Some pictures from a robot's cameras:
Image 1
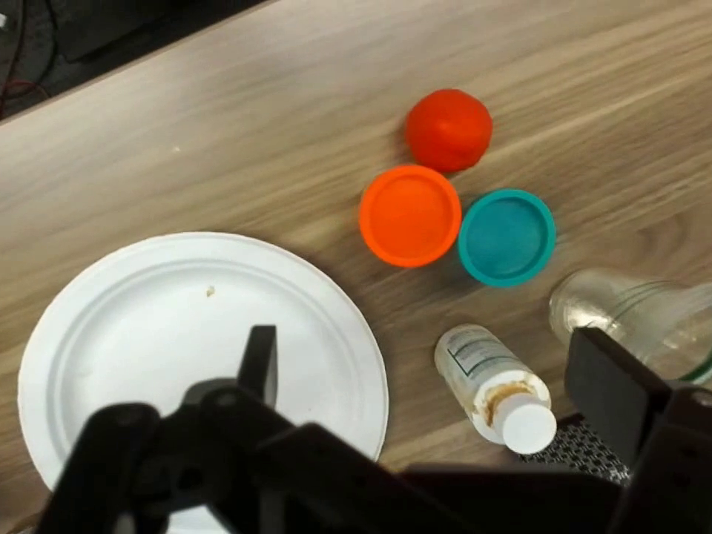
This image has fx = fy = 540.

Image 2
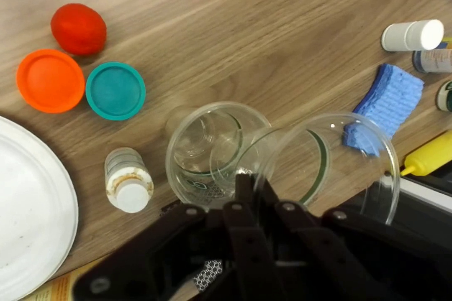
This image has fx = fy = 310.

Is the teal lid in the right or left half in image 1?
right
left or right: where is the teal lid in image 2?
left
